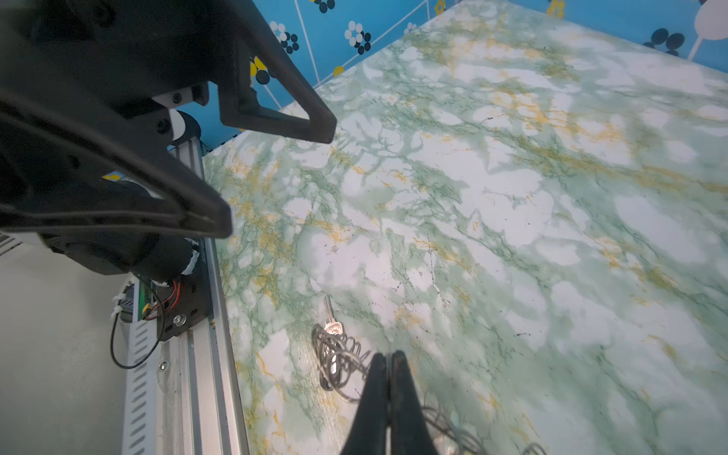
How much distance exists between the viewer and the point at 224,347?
30.7 centimetres

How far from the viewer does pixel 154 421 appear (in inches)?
11.08

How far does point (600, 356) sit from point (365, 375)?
25.0 cm

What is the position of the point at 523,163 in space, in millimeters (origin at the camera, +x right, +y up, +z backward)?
(181, 69, -334)

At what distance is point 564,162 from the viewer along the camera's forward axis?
321 mm

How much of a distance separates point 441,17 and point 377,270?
56.4cm

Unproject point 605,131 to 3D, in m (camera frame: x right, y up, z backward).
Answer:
(0.285, 0.108, -0.330)

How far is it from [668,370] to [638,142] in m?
0.24

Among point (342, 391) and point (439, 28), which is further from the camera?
point (439, 28)

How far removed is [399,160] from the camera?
388 millimetres

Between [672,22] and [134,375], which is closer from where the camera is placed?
[134,375]

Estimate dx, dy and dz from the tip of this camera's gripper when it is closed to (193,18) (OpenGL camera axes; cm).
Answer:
(-8.7, 13.7, -2.2)

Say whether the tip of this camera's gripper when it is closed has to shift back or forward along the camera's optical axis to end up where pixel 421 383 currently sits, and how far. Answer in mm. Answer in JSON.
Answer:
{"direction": "forward", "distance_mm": 148}

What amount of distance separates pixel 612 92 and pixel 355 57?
518mm

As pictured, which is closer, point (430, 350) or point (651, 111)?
point (430, 350)

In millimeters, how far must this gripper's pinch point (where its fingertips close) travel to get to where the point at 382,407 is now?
28

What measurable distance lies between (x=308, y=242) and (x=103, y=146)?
29.0cm

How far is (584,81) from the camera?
1.245ft

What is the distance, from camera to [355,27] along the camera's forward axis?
585mm

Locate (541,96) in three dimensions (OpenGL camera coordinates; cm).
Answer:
(23.6, 17.6, -38.5)

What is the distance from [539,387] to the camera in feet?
0.73

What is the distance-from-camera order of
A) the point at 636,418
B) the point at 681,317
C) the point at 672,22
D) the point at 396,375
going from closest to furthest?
the point at 396,375, the point at 636,418, the point at 681,317, the point at 672,22

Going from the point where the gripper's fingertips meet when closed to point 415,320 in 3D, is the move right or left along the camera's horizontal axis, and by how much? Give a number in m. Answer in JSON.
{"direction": "right", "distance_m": 0.034}

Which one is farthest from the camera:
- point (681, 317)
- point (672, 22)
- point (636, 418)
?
point (672, 22)

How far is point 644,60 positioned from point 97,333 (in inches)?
34.15

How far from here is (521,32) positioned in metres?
0.47

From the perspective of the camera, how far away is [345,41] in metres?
0.59
